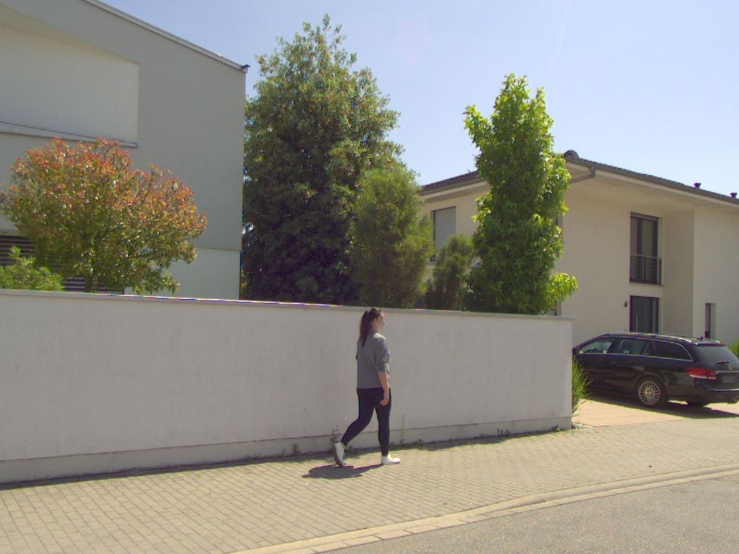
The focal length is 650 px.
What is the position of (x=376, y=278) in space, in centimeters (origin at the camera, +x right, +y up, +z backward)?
(7, -2, -934)

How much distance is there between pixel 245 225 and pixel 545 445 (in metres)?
7.54

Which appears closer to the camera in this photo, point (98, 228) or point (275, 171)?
point (98, 228)

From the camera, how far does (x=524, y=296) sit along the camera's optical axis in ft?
35.7

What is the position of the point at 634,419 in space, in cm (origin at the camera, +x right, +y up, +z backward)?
(459, -243, -1190)

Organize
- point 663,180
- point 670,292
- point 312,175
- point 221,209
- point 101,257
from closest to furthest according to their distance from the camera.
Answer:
point 101,257 → point 221,209 → point 312,175 → point 663,180 → point 670,292

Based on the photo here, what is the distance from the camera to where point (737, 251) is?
85.9 feet

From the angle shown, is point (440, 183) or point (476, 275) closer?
point (476, 275)

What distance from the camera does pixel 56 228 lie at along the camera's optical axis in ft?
25.0

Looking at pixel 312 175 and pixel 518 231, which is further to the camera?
pixel 312 175

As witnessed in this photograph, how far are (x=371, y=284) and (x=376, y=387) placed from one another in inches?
91.0

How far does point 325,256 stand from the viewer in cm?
1263

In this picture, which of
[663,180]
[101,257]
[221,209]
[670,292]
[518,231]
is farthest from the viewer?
[670,292]

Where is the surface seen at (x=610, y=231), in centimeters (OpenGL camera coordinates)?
(778, 140, -2257)

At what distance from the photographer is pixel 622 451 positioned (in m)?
8.87

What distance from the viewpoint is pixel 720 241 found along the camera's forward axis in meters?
25.0

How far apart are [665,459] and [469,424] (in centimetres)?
251

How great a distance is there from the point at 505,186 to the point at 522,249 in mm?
1067

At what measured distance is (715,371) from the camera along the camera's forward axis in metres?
14.0

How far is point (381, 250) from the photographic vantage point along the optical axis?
9.00m

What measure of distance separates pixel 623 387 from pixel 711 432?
3.90 m

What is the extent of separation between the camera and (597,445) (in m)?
9.03

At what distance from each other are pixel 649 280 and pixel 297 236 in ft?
53.6
